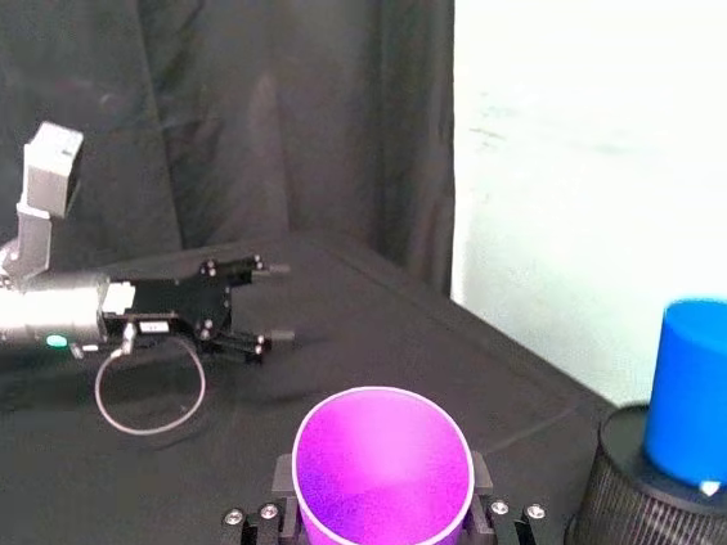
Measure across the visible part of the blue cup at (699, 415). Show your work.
Real size ~ 9.6 cm
Edge pixels: (699, 300), (699, 486)
Size in the image = 486 - 300 = 186 px
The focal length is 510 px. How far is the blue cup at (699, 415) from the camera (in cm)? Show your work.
Distance = focal length * real size / size in the image = 510 * 9.6 / 186 = 26.3 cm
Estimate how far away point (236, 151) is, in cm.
80.3
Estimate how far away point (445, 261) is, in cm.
102.6
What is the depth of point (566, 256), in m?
0.803
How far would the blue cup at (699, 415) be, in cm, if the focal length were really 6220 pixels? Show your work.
Distance = focal length * real size / size in the image = 6220 * 9.6 / 186 = 321.0 cm
